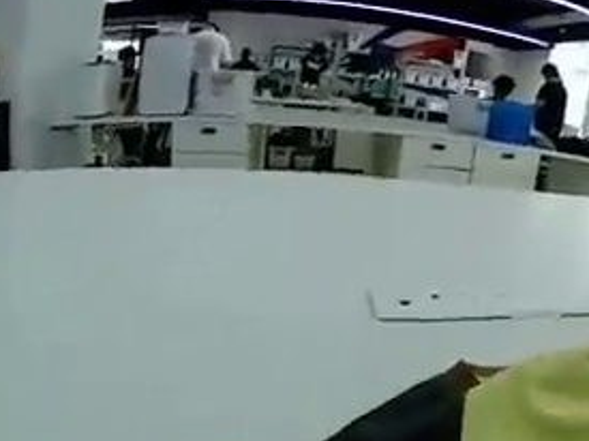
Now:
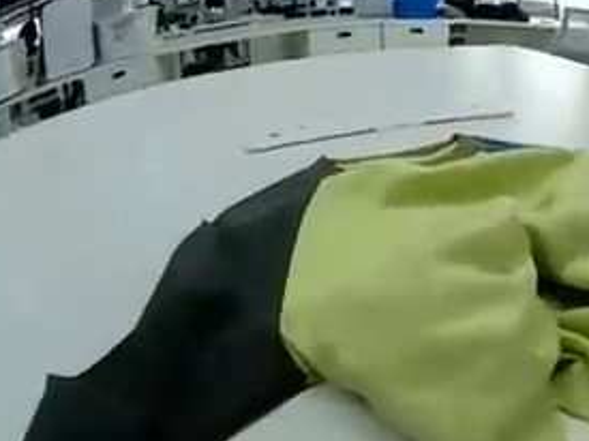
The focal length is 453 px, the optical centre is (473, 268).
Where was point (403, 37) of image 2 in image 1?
[495, 162]
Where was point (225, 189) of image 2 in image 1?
[354, 375]
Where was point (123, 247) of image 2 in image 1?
[235, 427]
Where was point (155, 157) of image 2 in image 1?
[260, 289]
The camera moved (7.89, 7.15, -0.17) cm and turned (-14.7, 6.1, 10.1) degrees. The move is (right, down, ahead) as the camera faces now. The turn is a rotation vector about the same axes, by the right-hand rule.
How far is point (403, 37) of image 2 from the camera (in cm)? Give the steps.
Match in image 1: (495, 162)
Lens distortion: too large to triangulate
Depth ≈ 216.5 cm
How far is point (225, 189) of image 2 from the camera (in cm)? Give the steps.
Match in image 1: (354, 375)
Lens distortion: too large to triangulate
Depth ≈ 29.6 cm
